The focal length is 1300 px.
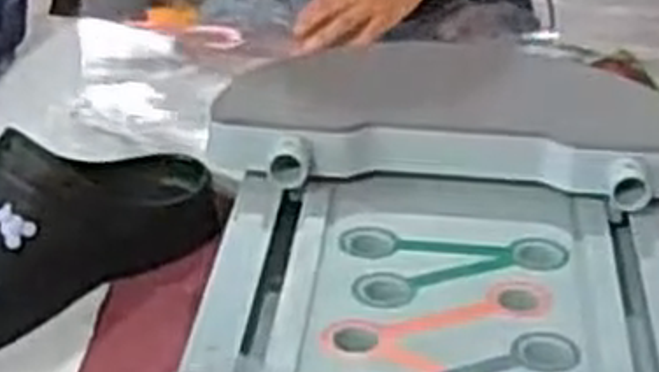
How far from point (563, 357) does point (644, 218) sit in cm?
18.5

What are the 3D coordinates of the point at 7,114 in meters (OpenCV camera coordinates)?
(-0.284, -0.062, 1.162)

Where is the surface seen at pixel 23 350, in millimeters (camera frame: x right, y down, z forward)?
(-199, 107, 849)

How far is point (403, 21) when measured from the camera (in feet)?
4.353

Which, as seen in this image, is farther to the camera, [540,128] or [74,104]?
[74,104]

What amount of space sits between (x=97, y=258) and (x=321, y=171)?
0.165m

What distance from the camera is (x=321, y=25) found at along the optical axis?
1.306 m

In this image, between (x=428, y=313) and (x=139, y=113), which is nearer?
(x=428, y=313)

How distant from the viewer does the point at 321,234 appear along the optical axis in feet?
2.796

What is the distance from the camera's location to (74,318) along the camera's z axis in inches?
34.77

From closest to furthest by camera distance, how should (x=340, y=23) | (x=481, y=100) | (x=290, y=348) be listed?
(x=290, y=348)
(x=481, y=100)
(x=340, y=23)

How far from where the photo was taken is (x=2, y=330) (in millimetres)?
848

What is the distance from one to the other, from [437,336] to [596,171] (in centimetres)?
21.2

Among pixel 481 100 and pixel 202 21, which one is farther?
pixel 202 21

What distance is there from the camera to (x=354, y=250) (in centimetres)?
83.6

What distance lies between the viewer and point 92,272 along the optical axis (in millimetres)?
893

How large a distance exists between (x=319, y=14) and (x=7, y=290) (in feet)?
1.831

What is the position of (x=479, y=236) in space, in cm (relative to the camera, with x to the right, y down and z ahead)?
(10.0, 3.3, 85.7)

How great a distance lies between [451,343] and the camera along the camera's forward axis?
741mm

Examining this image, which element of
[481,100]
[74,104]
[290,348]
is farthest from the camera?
[74,104]

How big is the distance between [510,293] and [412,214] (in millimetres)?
118

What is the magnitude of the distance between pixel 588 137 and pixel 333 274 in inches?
8.58

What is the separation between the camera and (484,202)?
2.951ft
